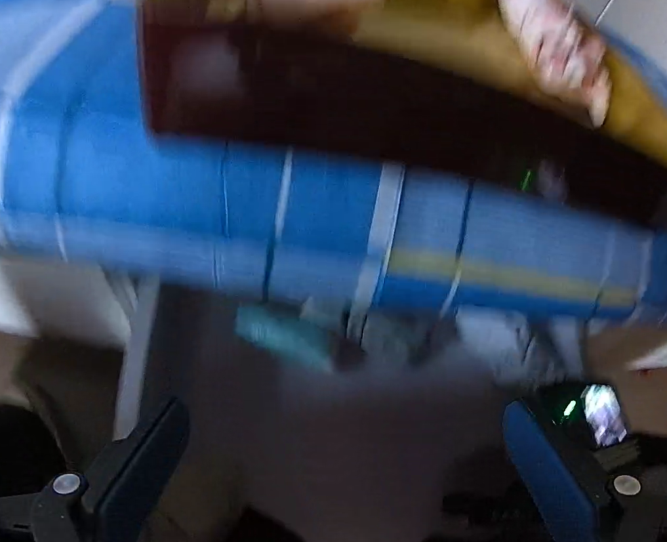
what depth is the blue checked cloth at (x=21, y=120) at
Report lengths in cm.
12.8
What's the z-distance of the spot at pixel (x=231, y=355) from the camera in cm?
36.5
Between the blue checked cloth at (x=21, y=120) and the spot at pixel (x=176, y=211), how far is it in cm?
9.0
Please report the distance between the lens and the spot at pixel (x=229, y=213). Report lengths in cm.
15.2
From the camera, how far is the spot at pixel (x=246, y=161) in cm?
14.9
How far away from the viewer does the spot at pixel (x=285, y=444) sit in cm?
33.4
